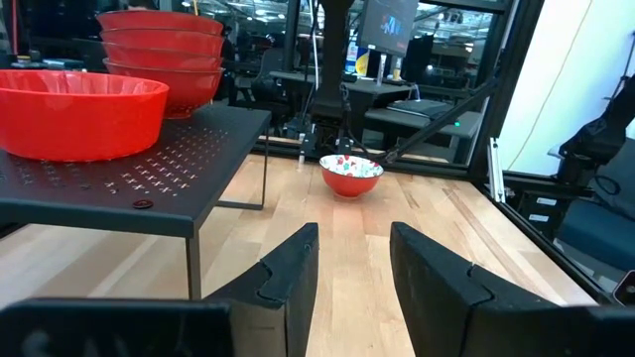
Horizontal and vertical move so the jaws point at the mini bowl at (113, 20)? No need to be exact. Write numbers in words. Left by twenty-one centimetres, then up by ten centimetres
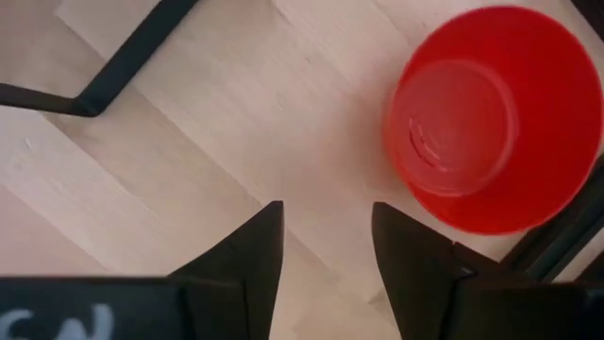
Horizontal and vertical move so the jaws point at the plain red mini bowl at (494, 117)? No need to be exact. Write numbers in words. Right by thirteen centimetres, then up by two centimetres
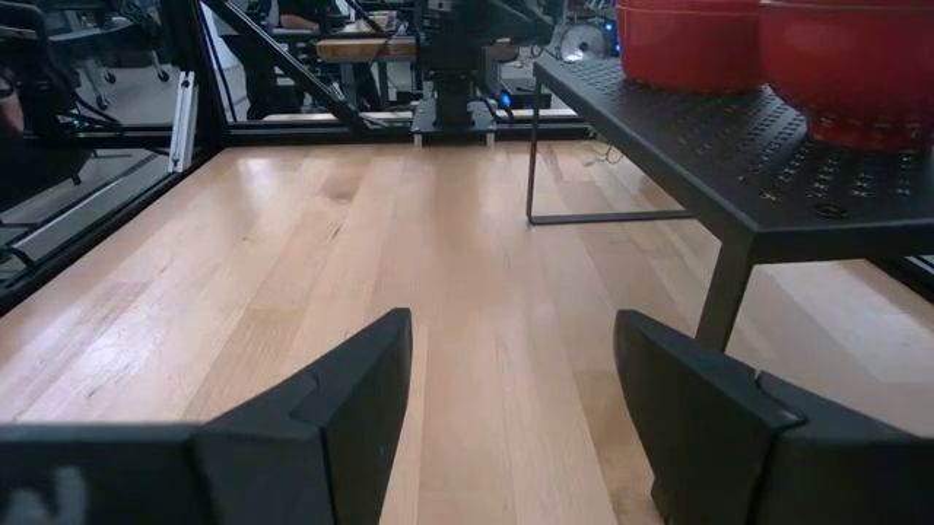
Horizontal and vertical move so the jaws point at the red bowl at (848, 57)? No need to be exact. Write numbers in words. Right by fourteen centimetres, then up by seven centimetres
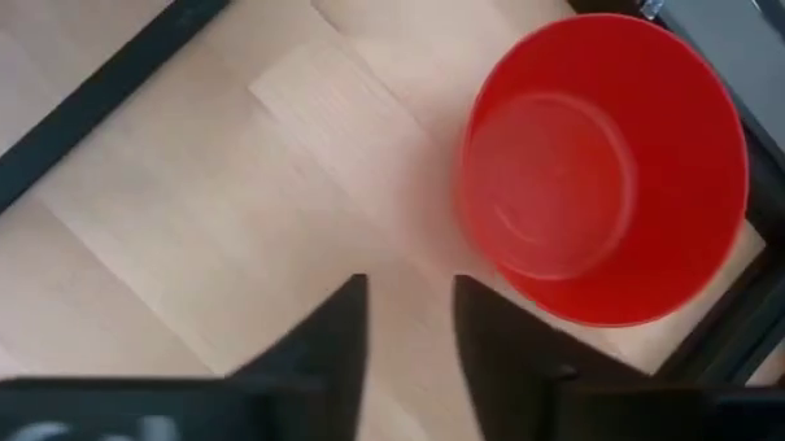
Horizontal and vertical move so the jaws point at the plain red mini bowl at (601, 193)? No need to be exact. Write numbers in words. Right by eleven centimetres, then up by zero centimetres
